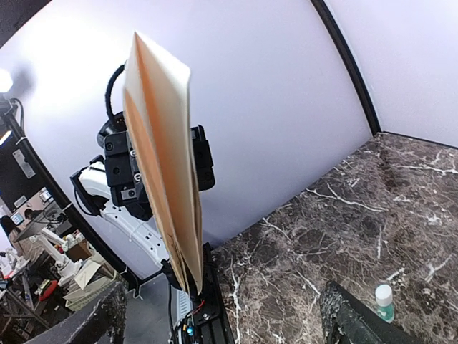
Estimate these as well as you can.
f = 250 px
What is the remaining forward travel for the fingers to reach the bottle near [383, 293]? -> 94 mm
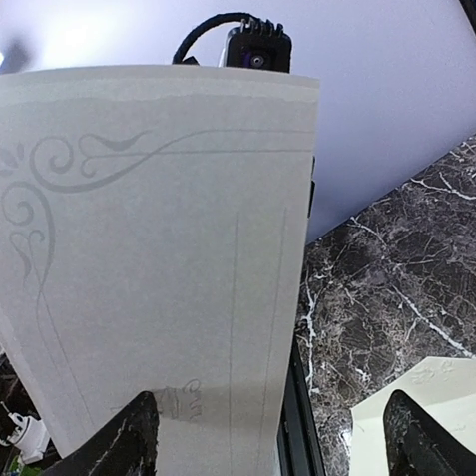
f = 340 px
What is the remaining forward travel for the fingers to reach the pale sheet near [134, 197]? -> 8 mm
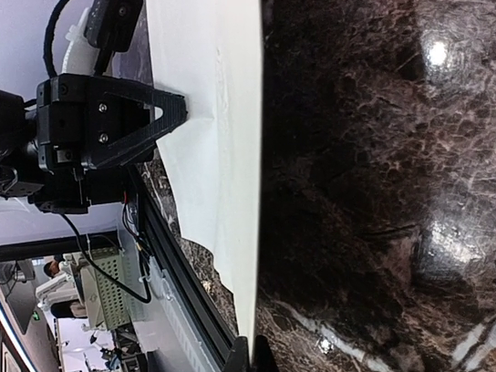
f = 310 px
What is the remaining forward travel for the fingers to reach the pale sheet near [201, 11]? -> 110 mm
